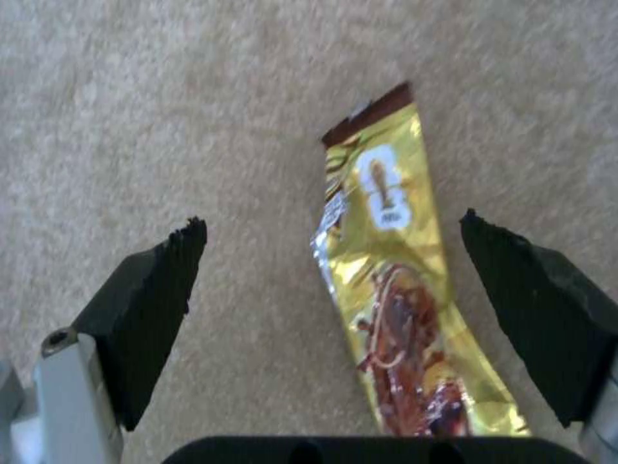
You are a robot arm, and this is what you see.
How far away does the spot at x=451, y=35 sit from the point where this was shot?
Approximately 7.0 in

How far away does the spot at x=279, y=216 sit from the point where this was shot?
Approximately 7.8 in

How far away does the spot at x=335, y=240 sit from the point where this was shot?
Approximately 6.7 in

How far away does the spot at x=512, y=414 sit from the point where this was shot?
Approximately 5.9 in

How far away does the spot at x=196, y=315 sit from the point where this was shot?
Approximately 8.2 in

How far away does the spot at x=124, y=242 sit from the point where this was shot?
Approximately 8.7 in

